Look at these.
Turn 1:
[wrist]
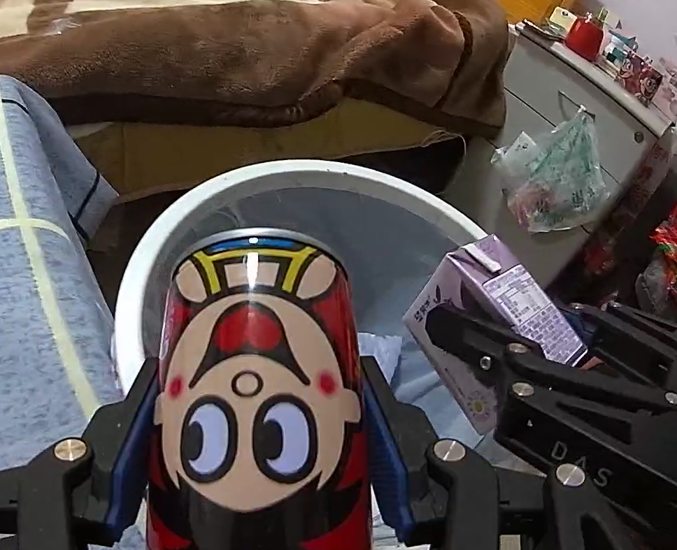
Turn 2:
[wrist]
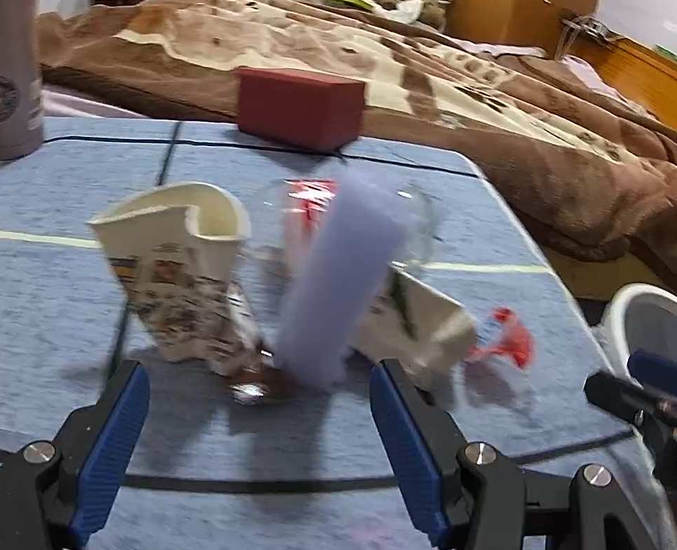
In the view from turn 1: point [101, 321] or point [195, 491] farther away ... Point [101, 321]
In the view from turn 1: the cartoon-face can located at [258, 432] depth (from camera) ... 78 mm
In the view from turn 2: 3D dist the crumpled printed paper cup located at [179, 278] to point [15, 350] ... 101 mm
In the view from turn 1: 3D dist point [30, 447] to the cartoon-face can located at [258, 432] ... 112 mm
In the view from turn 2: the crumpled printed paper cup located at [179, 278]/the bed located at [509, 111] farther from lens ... The bed
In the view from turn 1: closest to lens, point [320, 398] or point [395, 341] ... Point [320, 398]
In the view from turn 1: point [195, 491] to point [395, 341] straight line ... 240 mm
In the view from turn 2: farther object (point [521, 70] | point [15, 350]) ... Point [521, 70]
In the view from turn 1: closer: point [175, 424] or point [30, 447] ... Point [175, 424]
